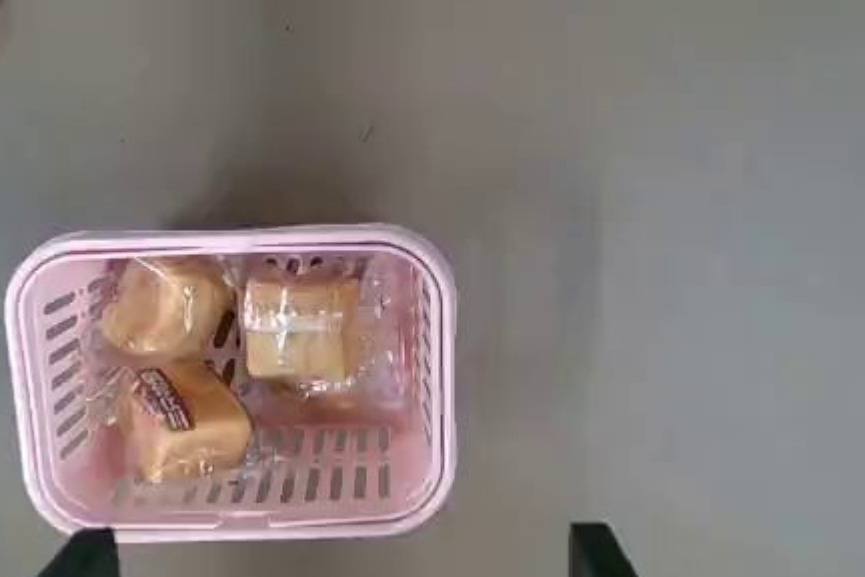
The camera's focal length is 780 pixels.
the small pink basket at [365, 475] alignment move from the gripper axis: left by 0.013 meters / down by 0.150 meters
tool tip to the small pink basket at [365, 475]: 0.421 meters
